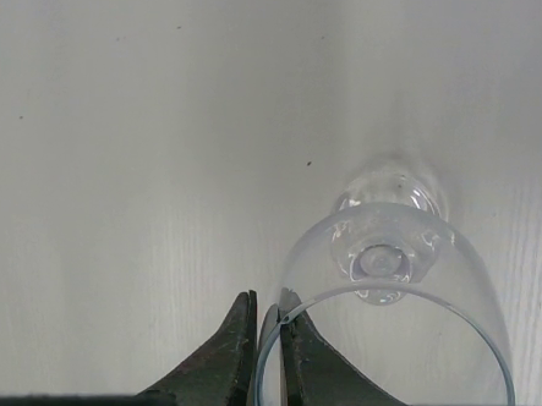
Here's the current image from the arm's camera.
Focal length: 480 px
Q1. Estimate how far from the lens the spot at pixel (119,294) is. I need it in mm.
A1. Approx. 390 mm.

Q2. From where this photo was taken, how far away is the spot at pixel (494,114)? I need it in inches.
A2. Approx. 11 in.

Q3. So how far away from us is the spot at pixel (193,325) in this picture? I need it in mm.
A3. Approx. 372 mm.

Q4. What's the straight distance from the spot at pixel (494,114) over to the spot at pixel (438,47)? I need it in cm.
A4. Approx. 5 cm.

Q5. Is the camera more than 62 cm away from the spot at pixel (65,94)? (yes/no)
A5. No.

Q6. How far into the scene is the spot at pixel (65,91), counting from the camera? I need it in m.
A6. Approx. 0.38 m.

